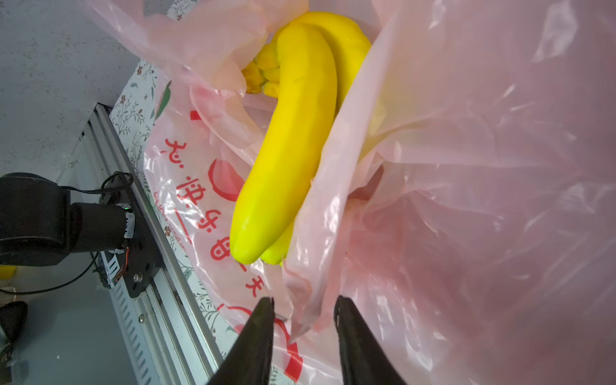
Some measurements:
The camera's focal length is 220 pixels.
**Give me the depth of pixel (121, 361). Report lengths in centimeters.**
About 30.2 cm.

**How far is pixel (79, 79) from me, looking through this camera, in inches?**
About 17.1 in.

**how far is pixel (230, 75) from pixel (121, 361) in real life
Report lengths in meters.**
About 0.399 m.

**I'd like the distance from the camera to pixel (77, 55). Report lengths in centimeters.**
About 41.4 cm.

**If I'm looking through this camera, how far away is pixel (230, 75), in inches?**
About 5.3 in.

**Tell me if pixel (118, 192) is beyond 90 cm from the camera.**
No.

